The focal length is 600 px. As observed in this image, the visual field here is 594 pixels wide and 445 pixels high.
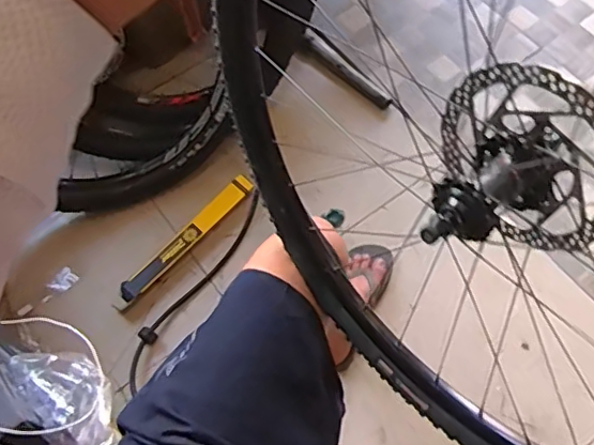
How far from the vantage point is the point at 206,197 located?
1.32m

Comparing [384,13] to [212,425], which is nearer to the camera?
[212,425]

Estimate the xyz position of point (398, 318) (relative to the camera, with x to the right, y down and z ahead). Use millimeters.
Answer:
(205, 194, 1216)

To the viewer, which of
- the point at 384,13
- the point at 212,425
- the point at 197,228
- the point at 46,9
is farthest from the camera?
the point at 384,13

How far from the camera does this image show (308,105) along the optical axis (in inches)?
54.46

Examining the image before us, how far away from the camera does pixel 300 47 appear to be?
4.788ft

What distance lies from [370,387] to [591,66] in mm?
1032

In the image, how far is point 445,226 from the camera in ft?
1.37

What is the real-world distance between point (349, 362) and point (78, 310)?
22.10 inches

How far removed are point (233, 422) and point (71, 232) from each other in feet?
2.86

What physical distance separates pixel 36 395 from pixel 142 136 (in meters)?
0.67

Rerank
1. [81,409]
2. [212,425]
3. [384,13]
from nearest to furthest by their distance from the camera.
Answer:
[212,425] < [81,409] < [384,13]

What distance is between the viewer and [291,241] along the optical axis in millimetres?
707

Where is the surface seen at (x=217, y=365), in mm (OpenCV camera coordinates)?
(-85, 153, 642)

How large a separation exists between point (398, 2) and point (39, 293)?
3.708 feet

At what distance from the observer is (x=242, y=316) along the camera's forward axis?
66.6 centimetres

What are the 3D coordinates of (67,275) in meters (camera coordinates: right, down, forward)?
(-0.491, 0.113, 1.274)

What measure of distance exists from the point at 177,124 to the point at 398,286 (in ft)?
2.03

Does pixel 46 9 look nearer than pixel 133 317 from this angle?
Yes

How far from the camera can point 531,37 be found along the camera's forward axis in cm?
157.2

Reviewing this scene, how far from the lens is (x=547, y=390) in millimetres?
1146

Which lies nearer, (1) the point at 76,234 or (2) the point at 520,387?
(2) the point at 520,387

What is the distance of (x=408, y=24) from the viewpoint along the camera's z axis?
154.6 cm
